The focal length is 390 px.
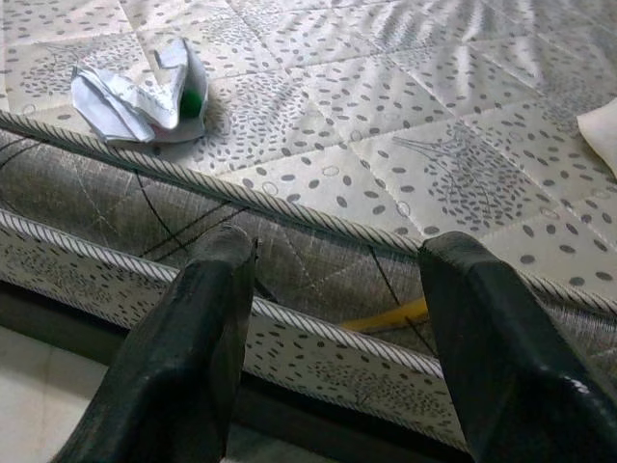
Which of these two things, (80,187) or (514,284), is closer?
(514,284)

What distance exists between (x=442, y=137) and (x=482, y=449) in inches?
9.47

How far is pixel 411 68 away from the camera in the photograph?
33.5cm

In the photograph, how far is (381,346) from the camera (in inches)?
9.43

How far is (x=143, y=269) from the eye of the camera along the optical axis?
0.26 m

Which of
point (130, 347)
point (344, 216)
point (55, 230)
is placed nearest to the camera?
point (130, 347)

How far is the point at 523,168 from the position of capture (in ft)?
0.86

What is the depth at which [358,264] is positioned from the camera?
8.56 inches

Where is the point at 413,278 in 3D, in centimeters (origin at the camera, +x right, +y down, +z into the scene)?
(5.6, 2.7, 21.2)

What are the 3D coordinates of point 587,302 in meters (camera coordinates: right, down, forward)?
(0.141, 0.037, 0.198)

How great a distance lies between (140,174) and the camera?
0.24 metres

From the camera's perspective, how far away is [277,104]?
0.935 feet

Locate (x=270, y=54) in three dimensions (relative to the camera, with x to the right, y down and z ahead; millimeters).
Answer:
(-33, -149, 332)

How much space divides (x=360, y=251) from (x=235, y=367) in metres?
0.15

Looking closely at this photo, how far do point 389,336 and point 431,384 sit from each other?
0.05 metres

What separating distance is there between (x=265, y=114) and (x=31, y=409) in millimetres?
521

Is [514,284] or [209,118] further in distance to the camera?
[209,118]

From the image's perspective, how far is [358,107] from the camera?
29.1 centimetres

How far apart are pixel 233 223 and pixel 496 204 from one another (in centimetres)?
15.8

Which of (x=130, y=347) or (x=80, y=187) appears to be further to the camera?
(x=80, y=187)

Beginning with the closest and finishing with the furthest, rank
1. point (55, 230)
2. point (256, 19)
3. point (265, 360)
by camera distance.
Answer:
point (55, 230)
point (265, 360)
point (256, 19)

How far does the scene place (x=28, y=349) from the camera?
1.822ft

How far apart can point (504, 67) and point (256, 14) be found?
0.24 metres
